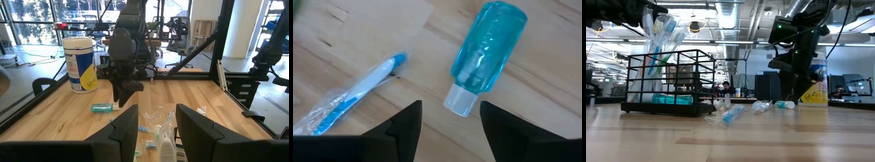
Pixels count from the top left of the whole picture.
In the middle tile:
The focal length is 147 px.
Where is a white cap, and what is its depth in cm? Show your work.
Position in the image: (461, 100)
Edges: (447, 94), (473, 107)
Size in the image = sqrt((473 - 447)**2 + (107 - 94)**2) = 29 px
True size ~ 2.2 cm
Distance from the camera = focal length * true size / size in the image = 147 * 2.2 / 29 = 11.2 cm
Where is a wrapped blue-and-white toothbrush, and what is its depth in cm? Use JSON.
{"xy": [361, 91], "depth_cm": 13.5}
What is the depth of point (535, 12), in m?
0.122
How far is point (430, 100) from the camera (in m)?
0.136
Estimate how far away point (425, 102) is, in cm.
13.6
